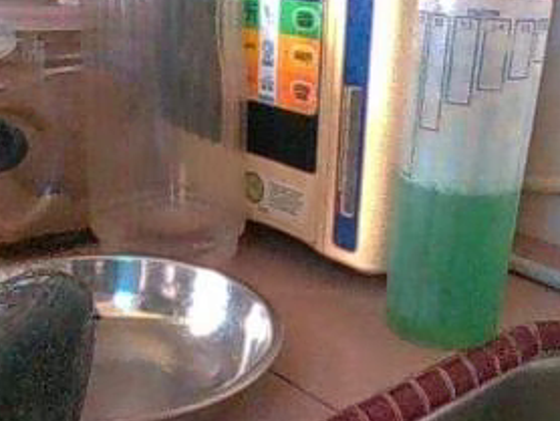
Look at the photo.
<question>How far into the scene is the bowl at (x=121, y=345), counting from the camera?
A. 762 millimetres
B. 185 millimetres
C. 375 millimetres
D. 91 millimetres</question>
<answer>C</answer>
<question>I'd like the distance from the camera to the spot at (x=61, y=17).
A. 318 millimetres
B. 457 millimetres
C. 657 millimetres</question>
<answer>B</answer>
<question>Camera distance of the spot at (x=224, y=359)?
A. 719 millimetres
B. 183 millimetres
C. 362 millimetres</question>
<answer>C</answer>
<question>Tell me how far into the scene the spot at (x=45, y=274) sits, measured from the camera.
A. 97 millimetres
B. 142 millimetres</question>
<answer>A</answer>
